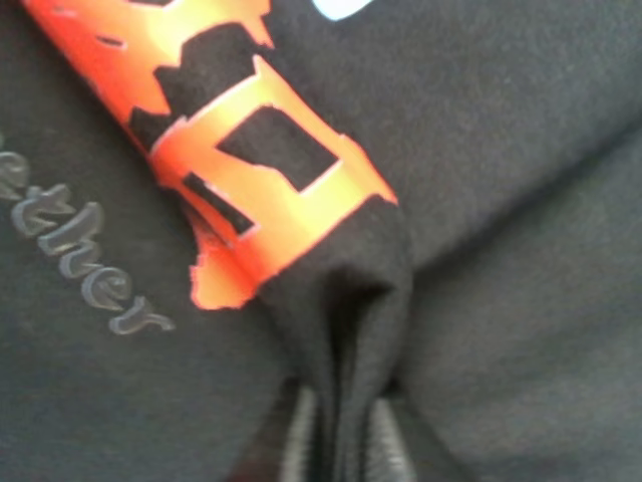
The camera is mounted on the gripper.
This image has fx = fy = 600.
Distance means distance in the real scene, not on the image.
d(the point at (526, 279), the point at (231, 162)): 6.0 cm.
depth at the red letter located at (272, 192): 10.3 cm.
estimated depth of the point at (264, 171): 10.2 cm.
